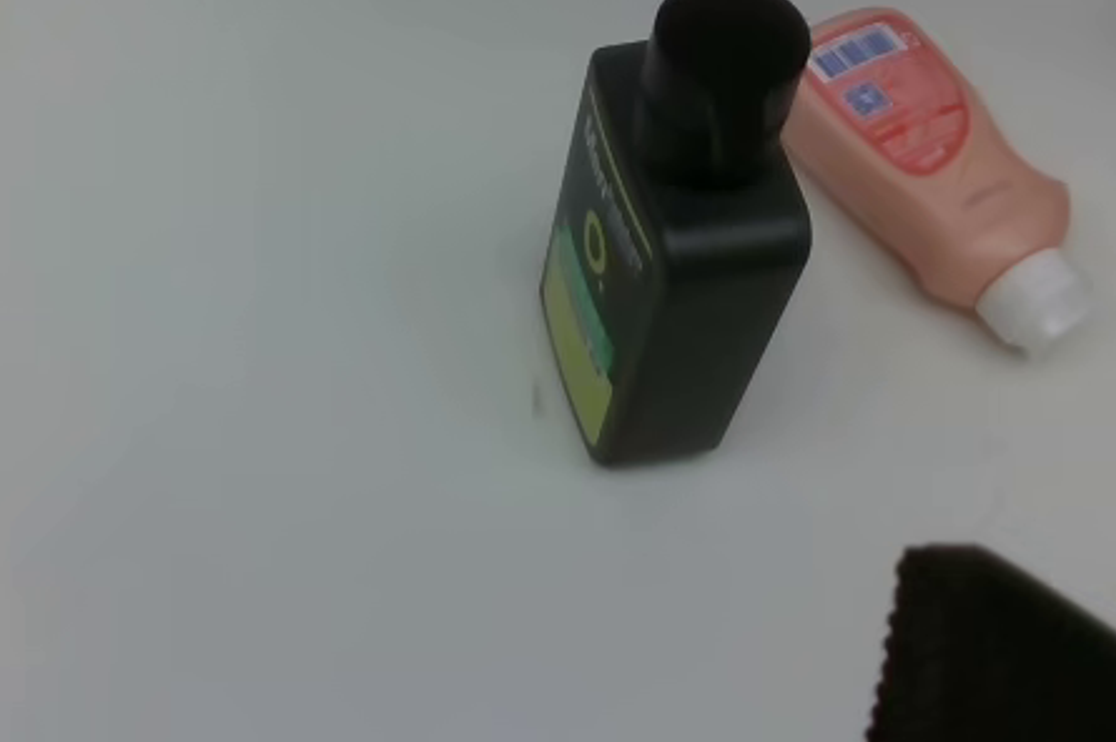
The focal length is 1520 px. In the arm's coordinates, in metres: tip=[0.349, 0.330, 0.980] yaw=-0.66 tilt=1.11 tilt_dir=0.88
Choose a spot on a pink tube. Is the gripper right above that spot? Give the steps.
Pink tube: at (934, 164)
Spot straight below the gripper: below the image
Error right in the image ≈ 0.178 m
Error up in the image ≈ 0.236 m
Image right, in the arm's axes = (cos(yaw), sin(yaw)) = (cos(-0.66), sin(-0.66)) = (0.790, -0.613)
Image up, in the arm's axes = (-sin(yaw), cos(yaw)) = (0.613, 0.790)
Move = error right × image right + error up × image up = 0.178 × (0.790, -0.613) + 0.236 × (0.613, 0.790) = (0.285, 0.077) m
New position = tip + move = (0.349, 0.330) + (0.285, 0.077) = (0.634, 0.407) m
Length of the move = √(0.285² + 0.077²) = 0.295 m
Lined up (within 0.02 m)? 0.295 ≥ 0.02, so no
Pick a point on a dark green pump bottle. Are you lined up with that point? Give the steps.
Dark green pump bottle: at (668, 276)
Spot straight below the gripper: below the image
Error right in the image ≈ 0.078 m
Error up in the image ≈ 0.149 m
Image right, in the arm's axes = (cos(yaw), sin(yaw)) = (cos(-0.66), sin(-0.66)) = (0.790, -0.613)
Image up, in the arm's axes = (-sin(yaw), cos(yaw)) = (0.613, 0.790)
Move = error right × image right + error up × image up = 0.078 × (0.790, -0.613) + 0.149 × (0.613, 0.790) = (0.153, 0.070) m
New position = tip + move = (0.349, 0.330) + (0.153, 0.070) = (0.502, 0.400) m
Length of the move = √(0.153² + 0.070²) = 0.168 m
Lined up (within 0.02 m)? 0.168 ≥ 0.02, so no
